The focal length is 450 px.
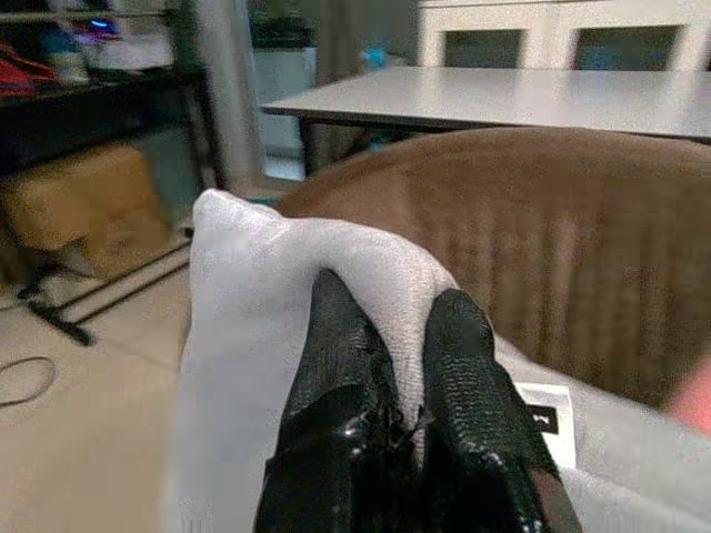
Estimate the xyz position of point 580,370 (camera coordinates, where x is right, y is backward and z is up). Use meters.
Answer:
(0.290, -0.583, -0.138)

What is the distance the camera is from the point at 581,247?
568 millimetres

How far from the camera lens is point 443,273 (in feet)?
0.258

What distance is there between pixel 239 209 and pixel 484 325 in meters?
0.097

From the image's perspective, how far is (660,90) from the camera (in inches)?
35.22

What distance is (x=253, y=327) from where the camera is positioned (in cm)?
12.2

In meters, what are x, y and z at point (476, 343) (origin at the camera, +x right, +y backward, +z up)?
(0.017, -0.065, -0.012)

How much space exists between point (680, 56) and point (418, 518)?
140.0 cm

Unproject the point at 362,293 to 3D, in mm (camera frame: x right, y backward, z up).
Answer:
(1, -73, -5)

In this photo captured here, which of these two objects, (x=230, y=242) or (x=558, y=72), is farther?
(x=558, y=72)

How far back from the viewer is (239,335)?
12.6 cm

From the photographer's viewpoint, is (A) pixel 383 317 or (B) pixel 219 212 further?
(B) pixel 219 212

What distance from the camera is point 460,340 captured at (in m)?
0.065

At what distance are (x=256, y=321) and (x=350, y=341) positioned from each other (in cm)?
6.3

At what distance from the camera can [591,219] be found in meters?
0.566

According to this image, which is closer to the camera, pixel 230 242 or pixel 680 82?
pixel 230 242

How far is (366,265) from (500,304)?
0.556 metres

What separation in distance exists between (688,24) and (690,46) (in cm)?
4.7

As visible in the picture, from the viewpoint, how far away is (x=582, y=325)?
572 mm

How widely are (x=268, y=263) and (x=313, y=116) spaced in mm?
820

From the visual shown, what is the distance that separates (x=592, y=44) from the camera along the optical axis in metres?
1.157

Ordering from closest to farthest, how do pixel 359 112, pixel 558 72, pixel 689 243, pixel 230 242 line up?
pixel 230 242 → pixel 689 243 → pixel 359 112 → pixel 558 72

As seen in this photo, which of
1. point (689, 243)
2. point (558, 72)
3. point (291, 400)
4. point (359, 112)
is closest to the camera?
point (291, 400)
